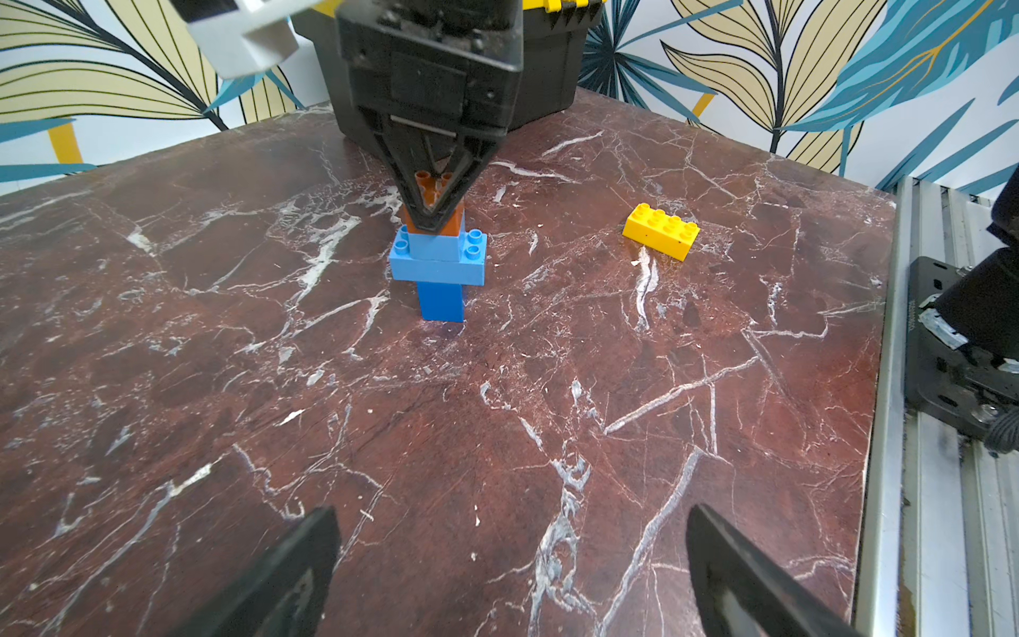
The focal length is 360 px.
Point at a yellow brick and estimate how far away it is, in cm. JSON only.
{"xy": [656, 229], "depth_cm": 34.5}
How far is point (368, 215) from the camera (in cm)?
36.2
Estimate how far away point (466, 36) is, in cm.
13.5
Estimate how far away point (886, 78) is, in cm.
45.4
